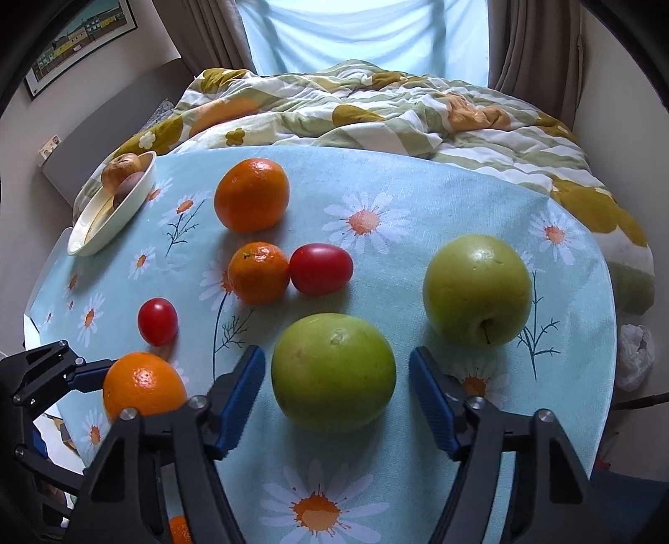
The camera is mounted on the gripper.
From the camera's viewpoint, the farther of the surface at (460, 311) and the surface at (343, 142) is the surface at (343, 142).
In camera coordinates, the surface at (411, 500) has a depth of 8.7 cm.
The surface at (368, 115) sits 53.3 cm from the camera.
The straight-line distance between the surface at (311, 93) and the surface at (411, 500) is 96.1 cm.
